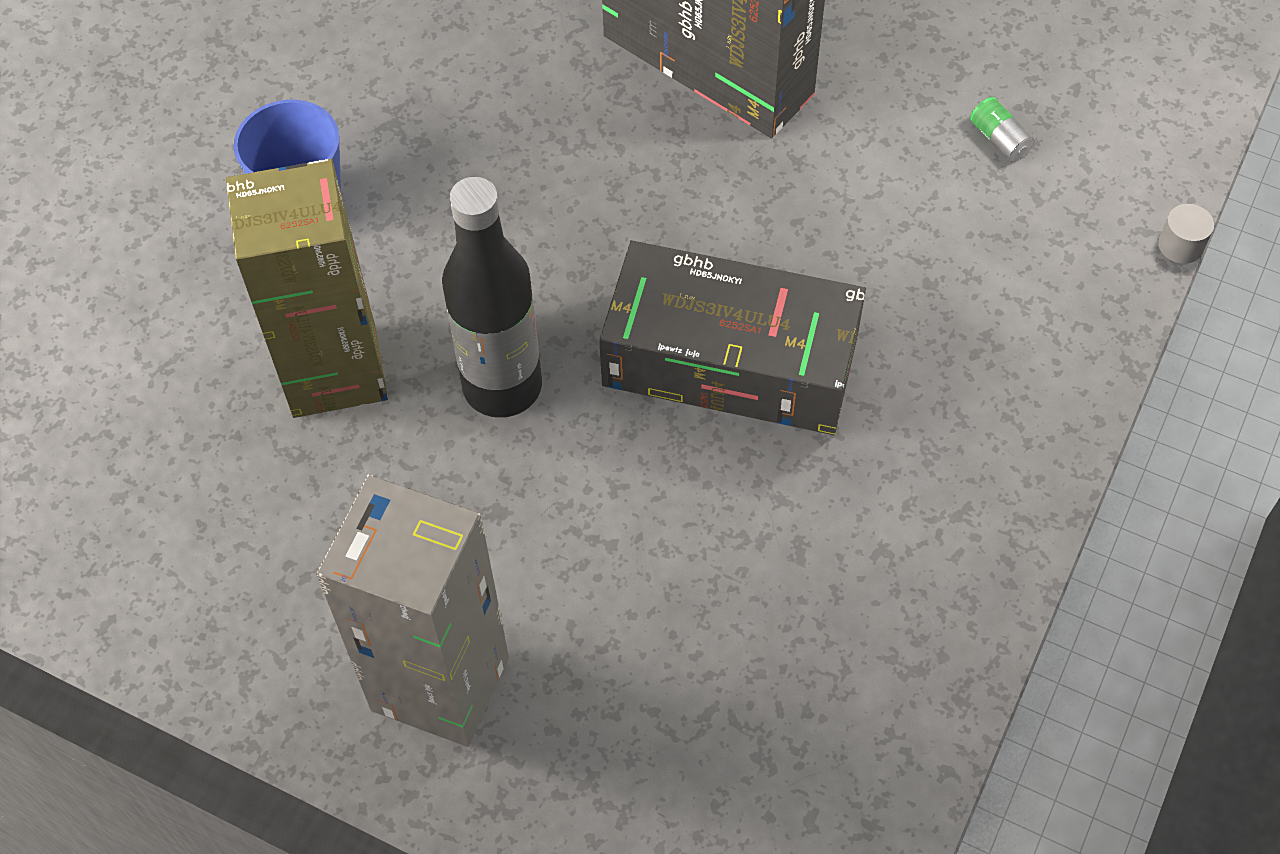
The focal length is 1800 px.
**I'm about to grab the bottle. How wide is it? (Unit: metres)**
0.058

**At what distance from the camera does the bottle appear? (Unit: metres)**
1.205

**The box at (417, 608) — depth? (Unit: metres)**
1.013

